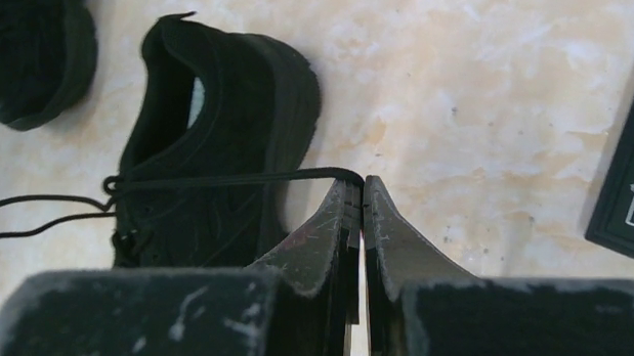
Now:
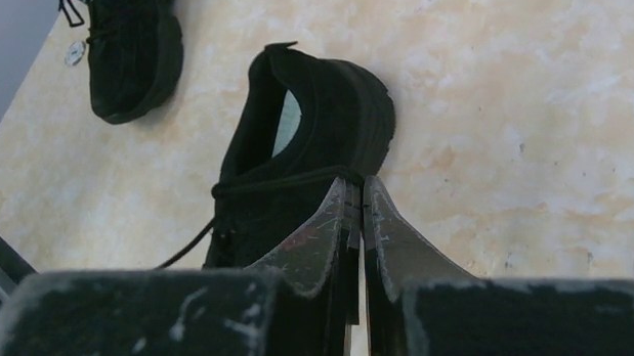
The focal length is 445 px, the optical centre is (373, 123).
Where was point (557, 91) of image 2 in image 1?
[488, 47]
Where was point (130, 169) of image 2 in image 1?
[46, 179]
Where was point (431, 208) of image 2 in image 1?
hidden
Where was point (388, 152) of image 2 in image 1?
[316, 132]
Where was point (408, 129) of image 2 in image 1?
[335, 104]
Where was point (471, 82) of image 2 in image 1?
[398, 47]
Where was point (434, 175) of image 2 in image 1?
[365, 150]
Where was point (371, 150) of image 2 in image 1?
[293, 129]
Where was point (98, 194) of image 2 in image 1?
[13, 210]
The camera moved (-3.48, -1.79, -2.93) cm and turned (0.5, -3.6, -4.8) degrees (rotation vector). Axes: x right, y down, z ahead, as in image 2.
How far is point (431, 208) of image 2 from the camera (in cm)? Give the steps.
Same point in image 1: hidden, so can't triangulate
Estimated depth ≈ 33.6 cm
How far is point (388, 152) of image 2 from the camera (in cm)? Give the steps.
Same point in image 1: (316, 132)
Lens distortion: small
With the camera's turn undone = (316, 132) rotated by (-0.5, 3.6, 4.8) degrees = (343, 132)
Shift in x = 343 − 388 = -45 px
Pixels from centre = 343 − 373 = -30 px
Depth = (focal length × move right − pixels from centre × move ahead) ÷ shift = (445 × (-3.48) − (-30) × (-2.93)) ÷ (-45) = (-1548.6 − 87.9) ÷ (-45) = -1636.5 ÷ (-45) = 36.4 cm
